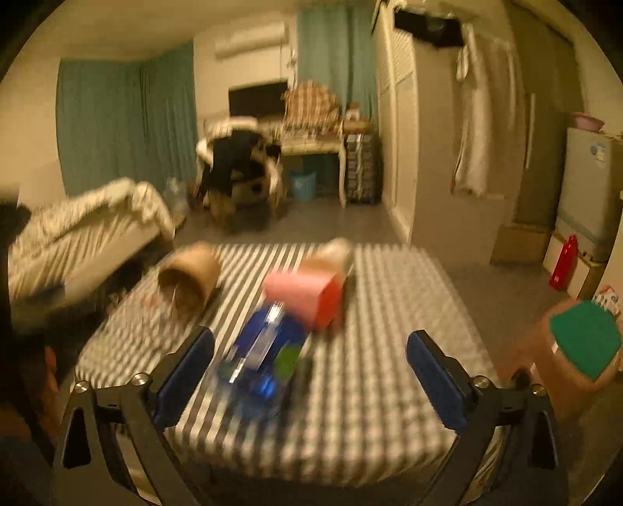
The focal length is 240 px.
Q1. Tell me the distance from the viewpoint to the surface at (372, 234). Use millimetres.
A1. The camera is 1770 mm from the surface at (372, 234).

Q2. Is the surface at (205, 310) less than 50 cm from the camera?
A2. yes

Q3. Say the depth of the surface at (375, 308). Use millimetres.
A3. Estimated at 328 mm.

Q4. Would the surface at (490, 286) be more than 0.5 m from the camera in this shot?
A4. yes

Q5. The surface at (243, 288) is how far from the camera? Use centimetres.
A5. The depth is 38.5 cm.

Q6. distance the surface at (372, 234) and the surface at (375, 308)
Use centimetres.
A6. It comes to 151.2 cm.

